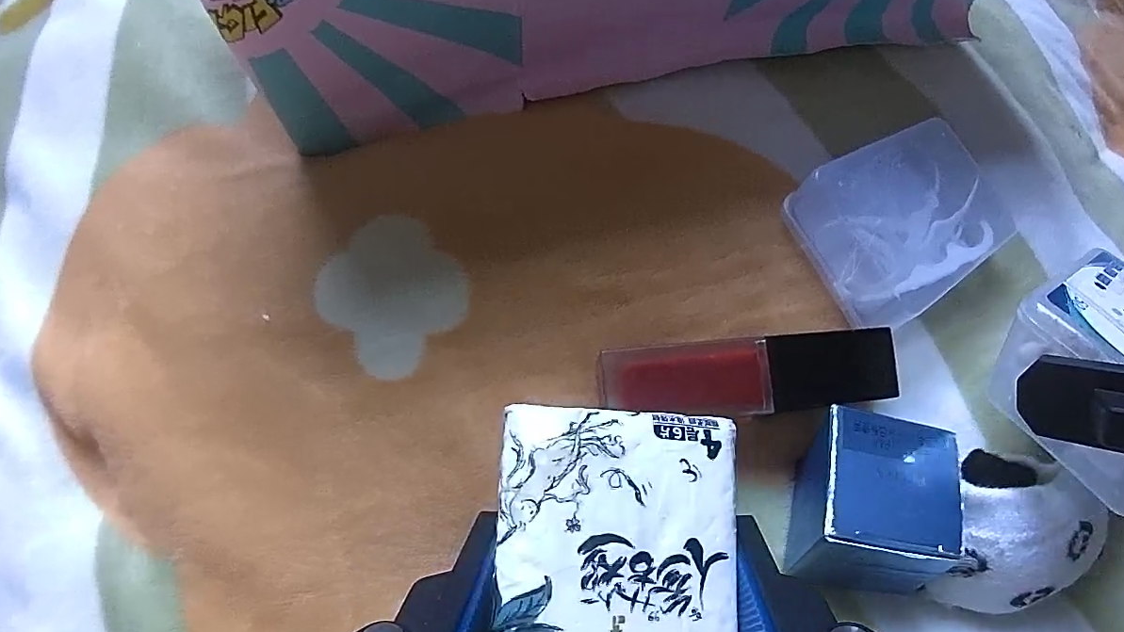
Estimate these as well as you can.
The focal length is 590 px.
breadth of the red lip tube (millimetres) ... 18
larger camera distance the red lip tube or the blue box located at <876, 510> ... red lip tube
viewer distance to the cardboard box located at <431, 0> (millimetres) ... 115
